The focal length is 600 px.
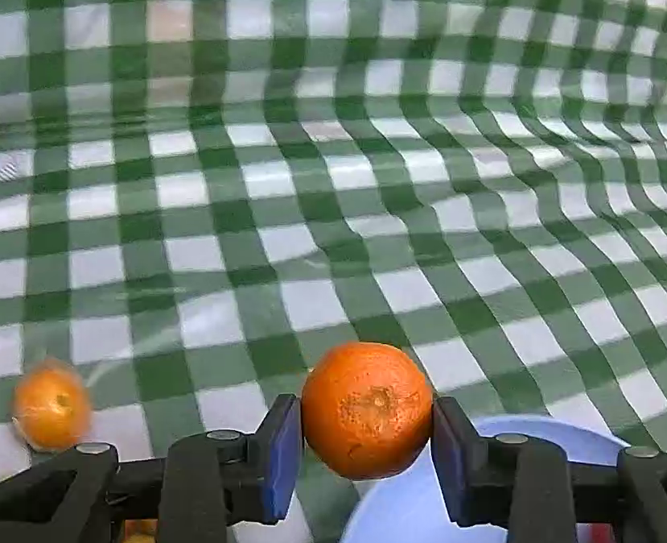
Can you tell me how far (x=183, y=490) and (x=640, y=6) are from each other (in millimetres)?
639

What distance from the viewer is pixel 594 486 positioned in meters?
0.087

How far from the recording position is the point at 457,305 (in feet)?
1.188

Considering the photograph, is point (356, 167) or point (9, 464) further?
point (356, 167)

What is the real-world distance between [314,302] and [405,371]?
20.0 cm

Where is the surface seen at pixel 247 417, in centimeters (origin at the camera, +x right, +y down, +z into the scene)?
(-4.3, 7.2, 28.9)

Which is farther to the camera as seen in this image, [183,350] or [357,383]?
[183,350]

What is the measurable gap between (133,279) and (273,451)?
0.254m

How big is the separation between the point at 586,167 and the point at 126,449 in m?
0.423

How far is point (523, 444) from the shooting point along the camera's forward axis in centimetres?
9.8

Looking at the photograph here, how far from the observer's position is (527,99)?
1.829ft

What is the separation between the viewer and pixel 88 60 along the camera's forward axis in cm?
38.9

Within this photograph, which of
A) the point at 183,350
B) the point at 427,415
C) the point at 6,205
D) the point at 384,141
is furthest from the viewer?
the point at 384,141

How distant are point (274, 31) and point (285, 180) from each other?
0.400ft

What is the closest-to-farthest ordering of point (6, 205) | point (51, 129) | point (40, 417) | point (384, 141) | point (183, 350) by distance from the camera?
1. point (40, 417)
2. point (183, 350)
3. point (6, 205)
4. point (51, 129)
5. point (384, 141)

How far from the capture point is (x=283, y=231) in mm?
390

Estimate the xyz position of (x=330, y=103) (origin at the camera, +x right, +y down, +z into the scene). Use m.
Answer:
(-0.004, -0.141, 0.489)

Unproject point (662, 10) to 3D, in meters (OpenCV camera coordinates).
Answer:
(0.355, -0.286, 0.534)

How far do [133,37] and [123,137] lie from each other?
0.077m

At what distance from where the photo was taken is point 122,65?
40.2 cm

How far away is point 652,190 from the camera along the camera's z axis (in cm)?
51.1

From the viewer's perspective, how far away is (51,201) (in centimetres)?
36.6

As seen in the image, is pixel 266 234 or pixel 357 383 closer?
pixel 357 383
